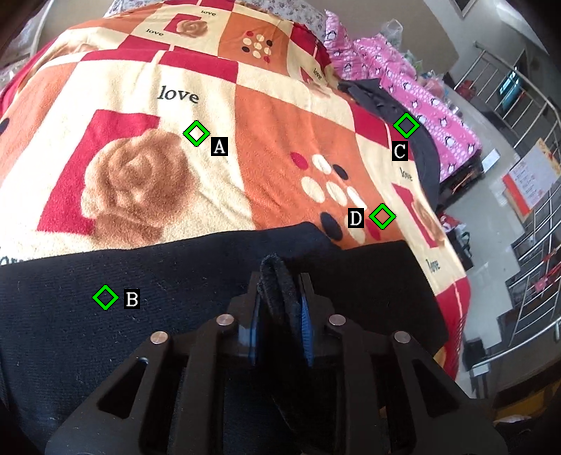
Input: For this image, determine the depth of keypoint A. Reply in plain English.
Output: 8.0 inches, roughly.
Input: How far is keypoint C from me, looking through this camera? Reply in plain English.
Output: Looks like 25.3 inches.
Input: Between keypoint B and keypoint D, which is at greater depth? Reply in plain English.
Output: Keypoint D, it's more distant.
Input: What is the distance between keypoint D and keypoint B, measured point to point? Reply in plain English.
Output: roughly 12.6 inches
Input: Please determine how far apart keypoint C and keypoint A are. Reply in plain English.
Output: Just about 30.6 inches.
